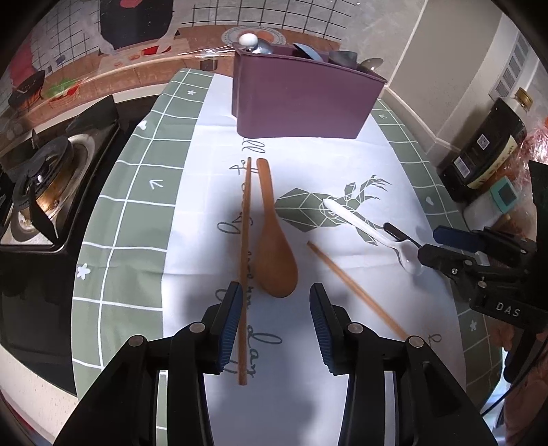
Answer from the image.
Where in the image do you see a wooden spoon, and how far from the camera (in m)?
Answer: (274,247), 0.169 metres
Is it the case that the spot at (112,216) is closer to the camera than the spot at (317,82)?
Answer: yes
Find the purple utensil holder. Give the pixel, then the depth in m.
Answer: (301,99), 0.198 metres
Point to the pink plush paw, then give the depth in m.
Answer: pink plush paw not visible
